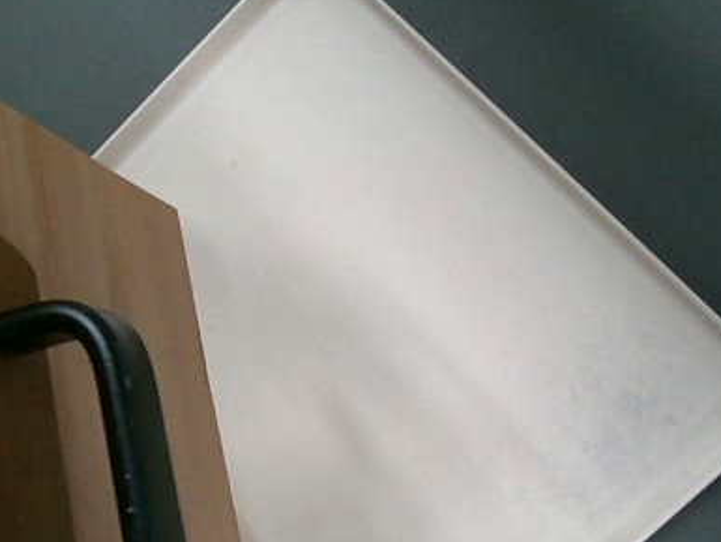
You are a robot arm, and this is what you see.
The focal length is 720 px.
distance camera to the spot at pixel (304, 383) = 41.3 centimeters
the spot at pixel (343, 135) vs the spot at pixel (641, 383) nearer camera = the spot at pixel (641, 383)
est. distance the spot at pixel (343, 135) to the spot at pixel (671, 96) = 18.4 centimeters
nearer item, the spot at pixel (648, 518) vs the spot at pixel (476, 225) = the spot at pixel (648, 518)
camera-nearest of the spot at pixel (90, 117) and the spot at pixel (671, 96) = the spot at pixel (671, 96)
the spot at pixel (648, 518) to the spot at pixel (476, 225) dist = 17.7 centimeters
